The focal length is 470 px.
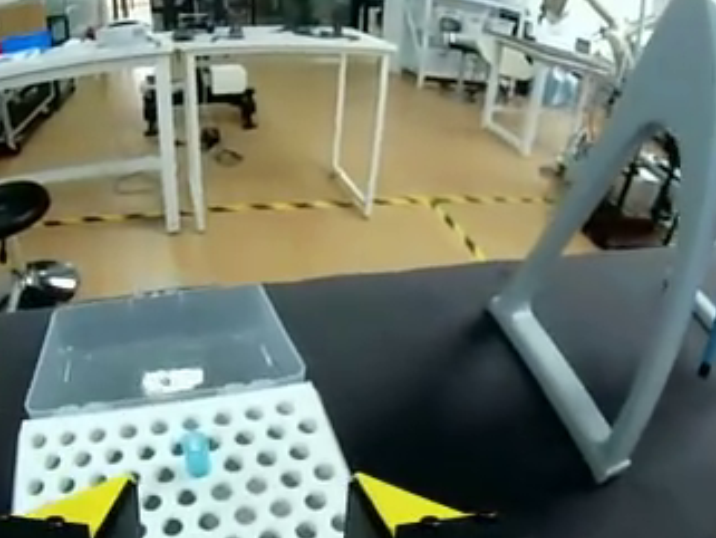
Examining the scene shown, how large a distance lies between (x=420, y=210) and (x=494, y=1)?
329.9 cm

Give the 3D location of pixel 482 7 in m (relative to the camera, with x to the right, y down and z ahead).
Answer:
(1.410, -2.611, 4.197)

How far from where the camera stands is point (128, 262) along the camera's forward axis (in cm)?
158.3

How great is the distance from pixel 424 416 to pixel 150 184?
6.954 feet

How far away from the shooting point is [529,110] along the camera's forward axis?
2975 mm

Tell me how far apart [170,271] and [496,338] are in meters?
1.442

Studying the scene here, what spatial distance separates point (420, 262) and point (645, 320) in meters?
1.437

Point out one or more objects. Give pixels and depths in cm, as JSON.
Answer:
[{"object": "tip box", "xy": [172, 416], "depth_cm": 17.3}]

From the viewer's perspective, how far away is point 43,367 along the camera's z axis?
0.643 ft

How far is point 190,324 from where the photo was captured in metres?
0.274

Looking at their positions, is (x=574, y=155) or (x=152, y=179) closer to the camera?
(x=152, y=179)

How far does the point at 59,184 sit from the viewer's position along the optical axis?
2025mm

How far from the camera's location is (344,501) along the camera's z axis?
160 mm

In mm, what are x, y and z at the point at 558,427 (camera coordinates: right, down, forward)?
(140, 100, 287)

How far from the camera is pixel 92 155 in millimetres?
2312

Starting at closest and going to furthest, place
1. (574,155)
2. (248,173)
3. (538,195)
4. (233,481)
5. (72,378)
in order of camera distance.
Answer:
(233,481) → (72,378) → (248,173) → (538,195) → (574,155)

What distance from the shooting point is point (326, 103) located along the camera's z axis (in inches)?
132.83
